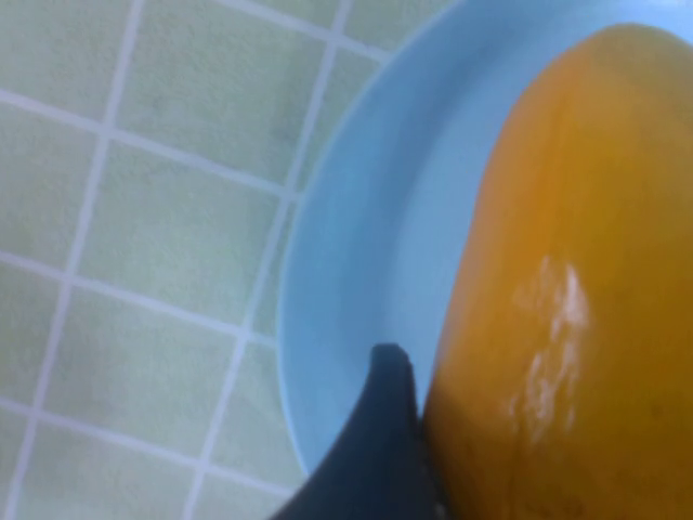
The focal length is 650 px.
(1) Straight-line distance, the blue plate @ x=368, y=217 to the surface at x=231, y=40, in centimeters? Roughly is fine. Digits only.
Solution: 6
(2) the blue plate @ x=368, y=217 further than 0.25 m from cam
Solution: No
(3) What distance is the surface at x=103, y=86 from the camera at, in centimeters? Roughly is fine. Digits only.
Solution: 17
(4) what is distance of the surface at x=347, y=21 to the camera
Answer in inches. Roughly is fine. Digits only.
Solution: 7
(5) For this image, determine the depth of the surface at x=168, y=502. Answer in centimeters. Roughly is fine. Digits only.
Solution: 20
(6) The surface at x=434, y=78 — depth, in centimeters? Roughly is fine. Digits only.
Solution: 17
